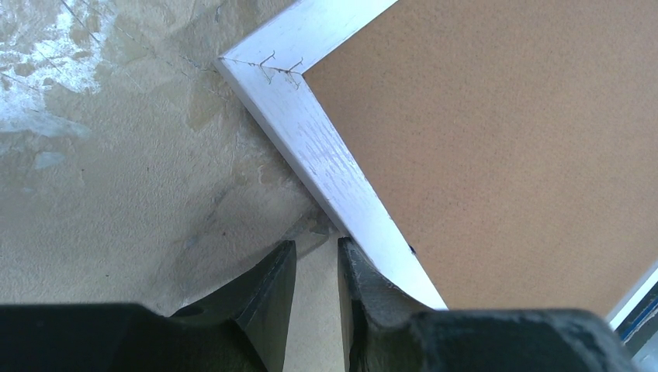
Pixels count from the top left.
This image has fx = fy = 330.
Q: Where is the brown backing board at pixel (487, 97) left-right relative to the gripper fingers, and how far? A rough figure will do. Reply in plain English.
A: I'd say 8 cm to the right.
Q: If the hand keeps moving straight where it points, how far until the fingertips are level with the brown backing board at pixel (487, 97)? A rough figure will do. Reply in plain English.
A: Close to 5 cm.
